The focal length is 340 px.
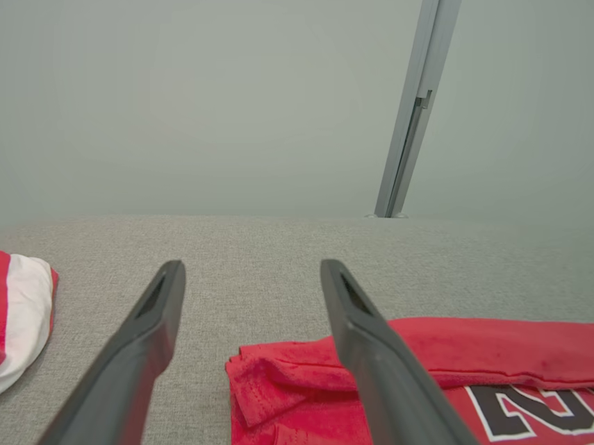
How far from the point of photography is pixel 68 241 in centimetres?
35.3

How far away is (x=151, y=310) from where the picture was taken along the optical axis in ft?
0.260

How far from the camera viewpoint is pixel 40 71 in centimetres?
56.5

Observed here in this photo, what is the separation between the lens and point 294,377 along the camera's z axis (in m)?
0.187

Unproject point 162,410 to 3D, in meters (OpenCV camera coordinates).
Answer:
(-0.077, 0.109, 0.191)

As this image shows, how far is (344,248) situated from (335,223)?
7.4 centimetres

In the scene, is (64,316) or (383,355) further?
(64,316)

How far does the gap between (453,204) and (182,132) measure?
620mm

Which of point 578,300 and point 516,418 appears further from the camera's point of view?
point 578,300

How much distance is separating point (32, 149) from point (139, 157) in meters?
0.211

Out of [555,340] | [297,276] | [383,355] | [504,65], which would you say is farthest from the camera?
[504,65]

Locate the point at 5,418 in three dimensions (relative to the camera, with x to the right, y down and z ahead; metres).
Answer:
(-0.165, 0.113, 0.175)

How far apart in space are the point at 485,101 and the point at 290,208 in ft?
1.471

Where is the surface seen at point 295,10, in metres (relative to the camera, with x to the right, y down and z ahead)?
(-0.002, -0.366, 0.592)

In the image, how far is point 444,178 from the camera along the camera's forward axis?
79.8 cm

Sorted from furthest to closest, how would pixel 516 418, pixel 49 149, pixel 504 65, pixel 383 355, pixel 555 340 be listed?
1. pixel 504 65
2. pixel 49 149
3. pixel 555 340
4. pixel 516 418
5. pixel 383 355

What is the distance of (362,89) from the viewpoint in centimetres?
67.4

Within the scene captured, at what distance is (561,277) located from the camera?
0.364 m

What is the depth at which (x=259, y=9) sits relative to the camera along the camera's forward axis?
0.583m

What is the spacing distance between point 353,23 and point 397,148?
0.850ft

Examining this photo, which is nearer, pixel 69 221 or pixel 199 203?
pixel 69 221

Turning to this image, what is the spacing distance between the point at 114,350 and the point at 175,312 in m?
0.020

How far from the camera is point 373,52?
64.6cm
